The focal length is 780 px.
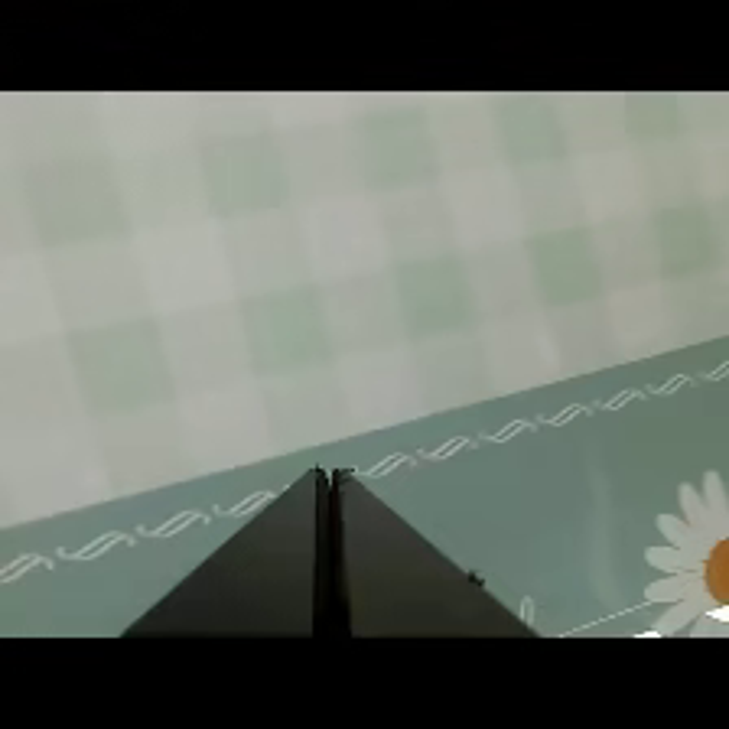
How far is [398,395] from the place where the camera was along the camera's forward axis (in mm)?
394

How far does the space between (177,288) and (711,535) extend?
1.076 ft

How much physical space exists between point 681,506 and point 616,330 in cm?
10.7

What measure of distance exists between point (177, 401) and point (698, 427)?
0.965ft

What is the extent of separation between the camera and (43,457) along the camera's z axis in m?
0.34

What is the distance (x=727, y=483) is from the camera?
45.2 centimetres

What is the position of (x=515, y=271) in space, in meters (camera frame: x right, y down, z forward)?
(0.093, -0.056, 0.414)

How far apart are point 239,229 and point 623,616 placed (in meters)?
0.29

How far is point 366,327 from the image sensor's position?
38.9 cm

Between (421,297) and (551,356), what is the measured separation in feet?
0.27

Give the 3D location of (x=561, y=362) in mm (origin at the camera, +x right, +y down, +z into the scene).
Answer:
(120, -8, 423)

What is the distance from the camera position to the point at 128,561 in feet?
1.15

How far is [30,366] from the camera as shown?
34.1cm

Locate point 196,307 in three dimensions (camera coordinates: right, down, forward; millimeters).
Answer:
(-66, -32, 363)

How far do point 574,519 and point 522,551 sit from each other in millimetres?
36

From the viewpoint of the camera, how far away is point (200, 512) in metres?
0.36

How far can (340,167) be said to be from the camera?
38.3 centimetres

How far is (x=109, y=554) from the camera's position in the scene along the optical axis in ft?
1.14
